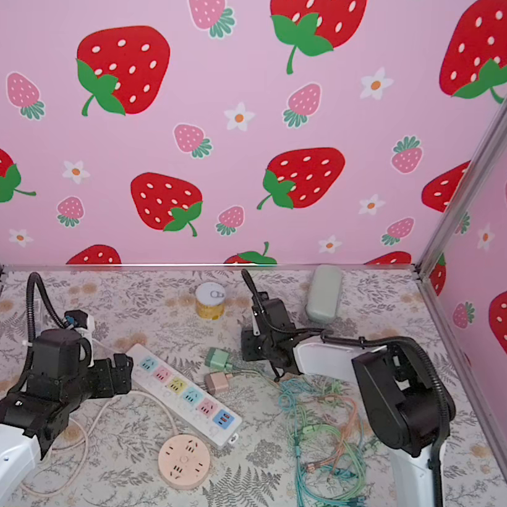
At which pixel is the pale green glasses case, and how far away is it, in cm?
(324, 288), 116.2 cm
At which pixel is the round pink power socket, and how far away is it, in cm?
(184, 461), 87.3 cm
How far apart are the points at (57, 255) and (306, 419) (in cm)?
78.0
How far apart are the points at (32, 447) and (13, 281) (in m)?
0.771
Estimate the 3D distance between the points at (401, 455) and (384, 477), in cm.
34.0
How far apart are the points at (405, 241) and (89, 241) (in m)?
0.851
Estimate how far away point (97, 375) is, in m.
0.731
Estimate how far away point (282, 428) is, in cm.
94.5
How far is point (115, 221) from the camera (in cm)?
117.5
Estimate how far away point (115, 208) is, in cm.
114.0
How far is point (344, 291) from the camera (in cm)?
119.1
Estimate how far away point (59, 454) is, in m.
0.901
